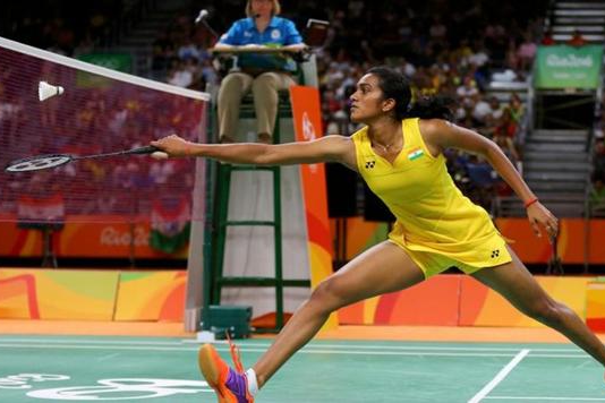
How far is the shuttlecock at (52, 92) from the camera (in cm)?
802.3
